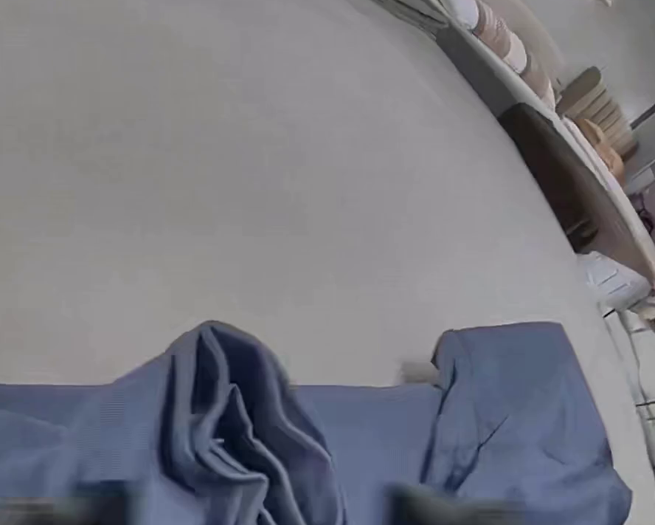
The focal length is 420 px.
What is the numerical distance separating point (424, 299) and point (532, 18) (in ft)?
11.806

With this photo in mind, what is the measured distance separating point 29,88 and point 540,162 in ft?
5.943

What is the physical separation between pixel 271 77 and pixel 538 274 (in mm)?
376

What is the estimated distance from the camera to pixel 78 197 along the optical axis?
0.525ft

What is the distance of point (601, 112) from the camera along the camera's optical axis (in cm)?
394.0

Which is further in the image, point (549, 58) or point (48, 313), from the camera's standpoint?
point (549, 58)

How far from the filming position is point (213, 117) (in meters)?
0.246

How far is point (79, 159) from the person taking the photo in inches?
6.71

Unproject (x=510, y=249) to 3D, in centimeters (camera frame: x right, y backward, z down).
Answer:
(20.6, -44.8, -1.7)

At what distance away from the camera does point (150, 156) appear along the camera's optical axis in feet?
0.648

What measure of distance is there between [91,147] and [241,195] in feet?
0.274

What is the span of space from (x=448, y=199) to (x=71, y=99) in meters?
0.332

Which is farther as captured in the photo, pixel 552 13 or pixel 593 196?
pixel 552 13

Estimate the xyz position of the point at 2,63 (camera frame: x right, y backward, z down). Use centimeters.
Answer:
(-17.5, -17.0, -11.9)

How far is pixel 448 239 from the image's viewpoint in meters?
0.353

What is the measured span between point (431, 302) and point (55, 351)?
23.2 centimetres

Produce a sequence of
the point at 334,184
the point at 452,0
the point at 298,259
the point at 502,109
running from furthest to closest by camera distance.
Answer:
the point at 452,0 > the point at 502,109 > the point at 334,184 > the point at 298,259

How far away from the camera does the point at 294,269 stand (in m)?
0.217

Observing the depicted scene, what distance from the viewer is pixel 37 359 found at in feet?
0.380

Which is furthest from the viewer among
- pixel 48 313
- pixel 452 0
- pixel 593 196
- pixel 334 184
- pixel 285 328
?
pixel 452 0

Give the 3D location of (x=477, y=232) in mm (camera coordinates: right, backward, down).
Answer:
(150, -405, -32)

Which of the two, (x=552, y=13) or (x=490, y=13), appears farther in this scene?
(x=552, y=13)

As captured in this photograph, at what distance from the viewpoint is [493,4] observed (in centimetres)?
255.6
